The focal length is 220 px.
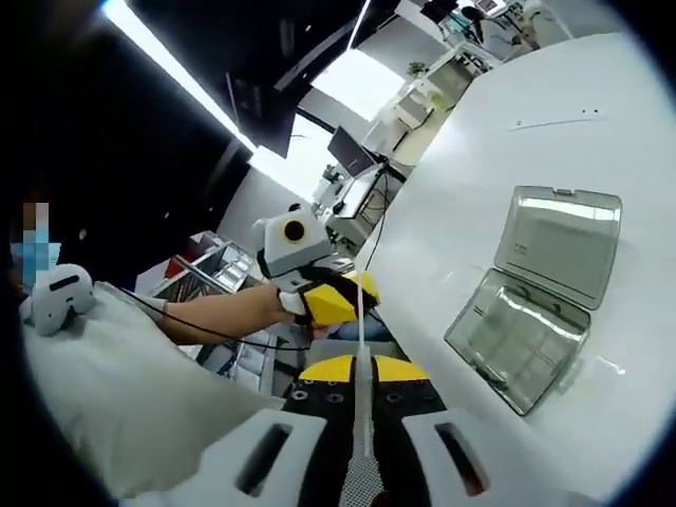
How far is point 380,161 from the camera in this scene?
897mm

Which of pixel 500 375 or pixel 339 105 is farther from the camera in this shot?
pixel 339 105

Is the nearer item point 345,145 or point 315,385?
point 315,385

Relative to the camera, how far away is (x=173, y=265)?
70.36 inches

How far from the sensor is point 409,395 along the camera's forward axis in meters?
0.071

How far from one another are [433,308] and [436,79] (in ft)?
13.184

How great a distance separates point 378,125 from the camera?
7.201 ft

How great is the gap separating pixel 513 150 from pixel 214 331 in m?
0.697

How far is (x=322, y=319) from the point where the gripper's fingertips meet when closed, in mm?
61

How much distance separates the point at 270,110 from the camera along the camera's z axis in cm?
69.9

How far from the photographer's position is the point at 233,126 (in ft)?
7.106

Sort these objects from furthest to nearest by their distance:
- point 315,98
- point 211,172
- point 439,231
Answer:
1. point 315,98
2. point 211,172
3. point 439,231

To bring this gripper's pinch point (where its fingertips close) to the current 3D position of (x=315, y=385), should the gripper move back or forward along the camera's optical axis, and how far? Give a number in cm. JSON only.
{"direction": "back", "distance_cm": 5.5}

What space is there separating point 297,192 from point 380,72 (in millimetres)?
3100

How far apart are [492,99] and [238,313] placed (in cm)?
96.3

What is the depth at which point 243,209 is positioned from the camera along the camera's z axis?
3921 millimetres

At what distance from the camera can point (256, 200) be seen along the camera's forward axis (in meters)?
3.924

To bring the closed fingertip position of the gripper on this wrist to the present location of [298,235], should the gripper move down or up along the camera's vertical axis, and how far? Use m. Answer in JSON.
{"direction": "up", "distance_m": 0.079}

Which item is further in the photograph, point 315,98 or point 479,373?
point 315,98

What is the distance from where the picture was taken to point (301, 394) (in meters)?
0.067

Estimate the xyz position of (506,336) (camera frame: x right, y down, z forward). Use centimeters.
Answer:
(19.6, 10.4, 22.7)

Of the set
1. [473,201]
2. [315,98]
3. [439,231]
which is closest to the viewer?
[473,201]

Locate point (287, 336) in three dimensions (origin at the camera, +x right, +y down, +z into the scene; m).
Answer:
(-0.420, 0.497, 1.274)

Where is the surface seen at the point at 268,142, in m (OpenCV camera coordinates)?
(-0.457, -0.604, 1.000)

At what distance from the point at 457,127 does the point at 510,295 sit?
725 millimetres

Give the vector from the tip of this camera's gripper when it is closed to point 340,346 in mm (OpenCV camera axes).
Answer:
(-38, 107, 248)

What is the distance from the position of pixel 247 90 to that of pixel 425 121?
4129 mm
